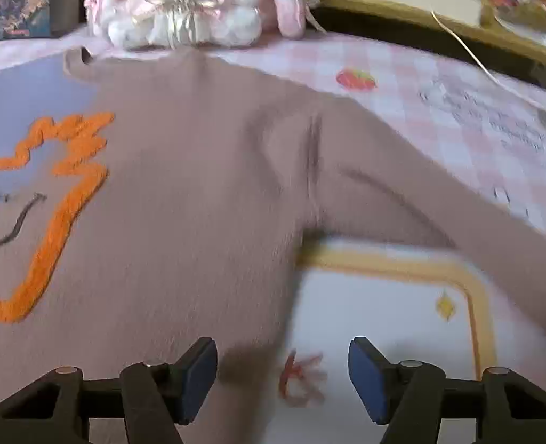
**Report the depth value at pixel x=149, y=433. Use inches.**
about 2.4 in

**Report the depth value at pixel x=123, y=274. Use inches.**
about 7.6 in

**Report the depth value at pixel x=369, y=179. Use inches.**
about 9.4 in

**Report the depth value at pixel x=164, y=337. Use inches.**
about 7.0 in

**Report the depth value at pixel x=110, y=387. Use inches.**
about 3.3 in

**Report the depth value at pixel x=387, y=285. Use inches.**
about 8.1 in

